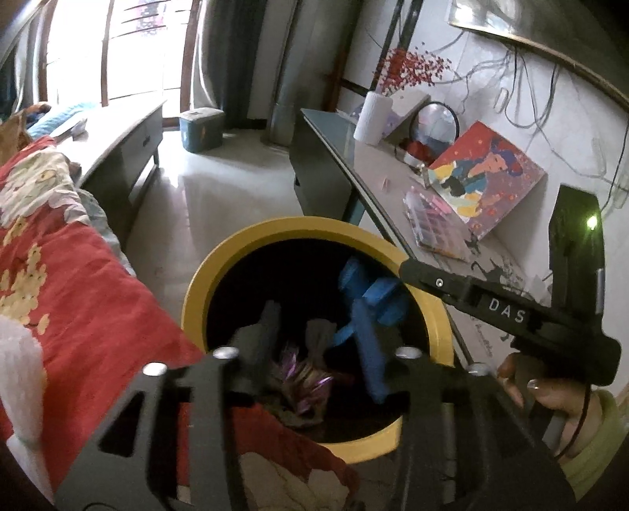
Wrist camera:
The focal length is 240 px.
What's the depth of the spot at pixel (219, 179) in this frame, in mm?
1219 millimetres
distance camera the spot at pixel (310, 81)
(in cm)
131.1 centimetres
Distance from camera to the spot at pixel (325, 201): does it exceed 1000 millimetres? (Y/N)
N
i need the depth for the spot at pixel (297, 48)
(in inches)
44.3 inches
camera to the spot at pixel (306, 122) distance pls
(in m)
0.922 metres
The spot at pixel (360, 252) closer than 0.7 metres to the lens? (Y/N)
Y
